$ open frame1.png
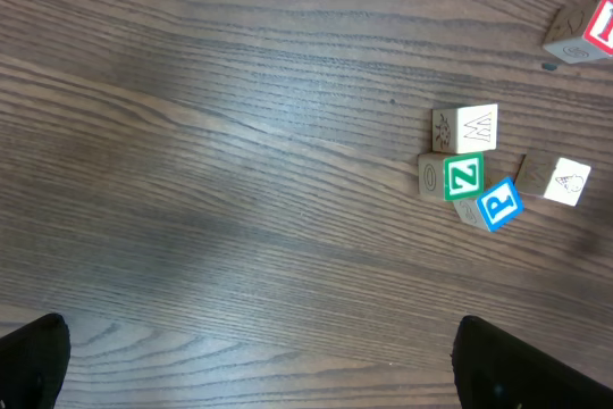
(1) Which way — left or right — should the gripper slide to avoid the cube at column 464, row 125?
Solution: left
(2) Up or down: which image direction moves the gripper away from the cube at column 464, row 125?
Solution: down
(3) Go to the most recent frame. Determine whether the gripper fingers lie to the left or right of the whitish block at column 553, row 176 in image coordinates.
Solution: left
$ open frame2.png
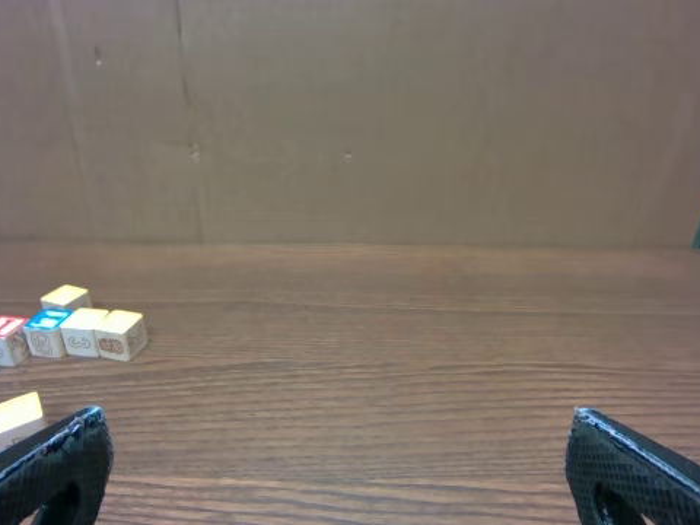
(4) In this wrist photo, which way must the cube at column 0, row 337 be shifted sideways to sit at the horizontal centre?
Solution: right
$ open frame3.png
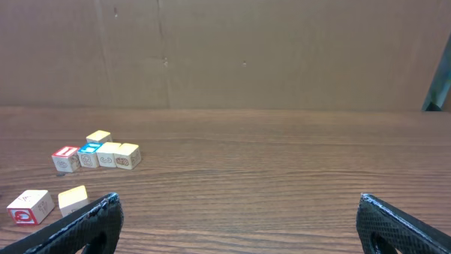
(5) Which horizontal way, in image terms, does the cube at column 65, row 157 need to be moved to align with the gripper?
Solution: right
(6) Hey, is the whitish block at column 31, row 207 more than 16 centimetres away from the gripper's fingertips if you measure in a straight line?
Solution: yes
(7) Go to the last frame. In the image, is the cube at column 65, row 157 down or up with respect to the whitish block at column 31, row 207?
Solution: up
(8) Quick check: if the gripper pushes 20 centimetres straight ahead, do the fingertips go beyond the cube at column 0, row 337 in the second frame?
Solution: no
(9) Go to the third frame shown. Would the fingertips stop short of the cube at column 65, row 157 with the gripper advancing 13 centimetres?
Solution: yes
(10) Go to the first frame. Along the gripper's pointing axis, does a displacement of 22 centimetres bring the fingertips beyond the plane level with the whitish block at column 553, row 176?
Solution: yes
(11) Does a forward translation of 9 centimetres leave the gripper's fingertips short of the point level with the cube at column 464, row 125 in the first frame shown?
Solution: yes
